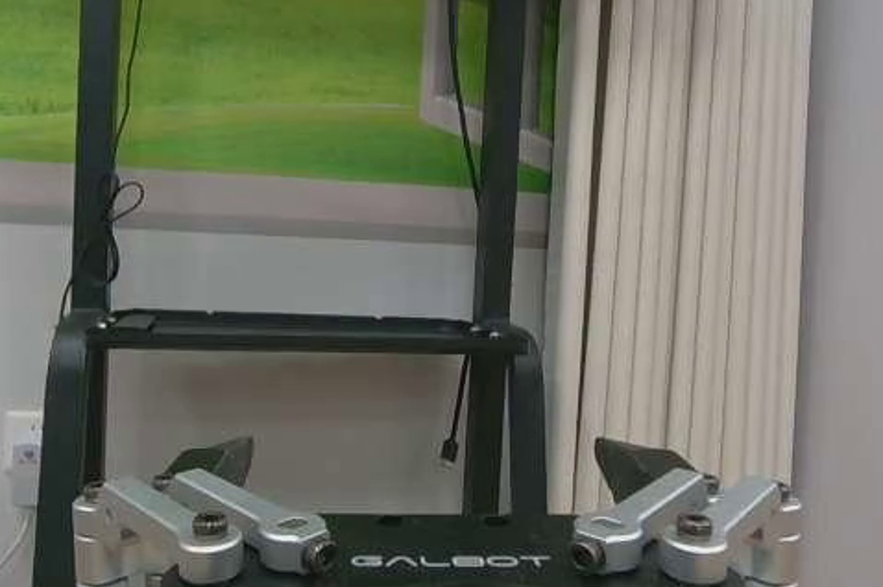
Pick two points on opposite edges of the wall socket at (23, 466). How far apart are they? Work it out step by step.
Real span ≈ 12.7 cm
Edges: (23, 410), (23, 506)
Span in pixels = 506 - 410 = 96 px
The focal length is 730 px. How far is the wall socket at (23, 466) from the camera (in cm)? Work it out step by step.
Depth = focal length · real span / span in pixels = 730 · 12.7 / 96 = 96.6 cm
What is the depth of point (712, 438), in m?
1.01
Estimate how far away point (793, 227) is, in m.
1.02
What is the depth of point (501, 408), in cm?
98.2
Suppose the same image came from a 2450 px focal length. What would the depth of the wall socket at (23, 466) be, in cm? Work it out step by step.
Depth = focal length · real span / span in pixels = 2450 · 12.7 / 96 = 324.1 cm
